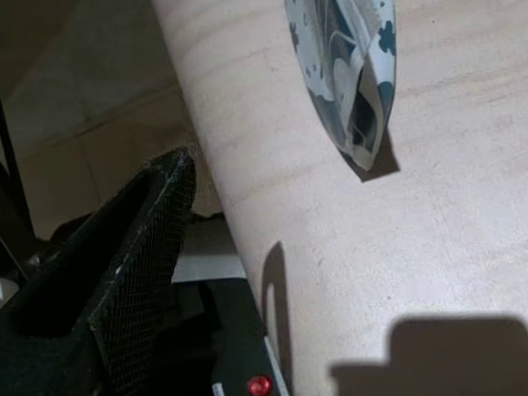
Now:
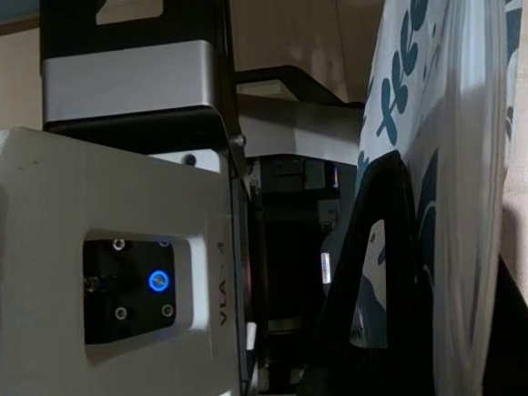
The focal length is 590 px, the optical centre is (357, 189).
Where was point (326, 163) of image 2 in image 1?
[198, 285]
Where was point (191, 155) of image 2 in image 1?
out of view
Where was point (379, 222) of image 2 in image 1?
on the gripper
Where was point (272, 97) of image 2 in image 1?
hidden
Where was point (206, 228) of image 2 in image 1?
out of view
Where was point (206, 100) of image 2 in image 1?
out of view
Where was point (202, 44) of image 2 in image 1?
out of view
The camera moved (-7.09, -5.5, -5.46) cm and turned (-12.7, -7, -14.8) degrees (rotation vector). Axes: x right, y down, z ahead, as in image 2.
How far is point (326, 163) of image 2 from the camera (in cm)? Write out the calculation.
In image 1: (198, 285)
Lens distortion: small
With the camera's turn undone = (198, 285) rotated by (12.7, 7, 14.8) degrees = (271, 121)
Shift in x = 271 − 326 = -55 px
Pixels from centre = 271 − 357 = -86 px
Depth = (focal length × move right − pixels from centre × move ahead) / shift = (590 × (-7.09) − (-86) × (-5.46)) / (-55) = (-4183.1 − 469.56) / (-55) = -4652.66 / (-55) = 84.6 cm
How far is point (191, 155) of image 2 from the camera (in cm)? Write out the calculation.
In image 1: out of view, so can't triangulate
Depth by eye ≈ 44.8 cm
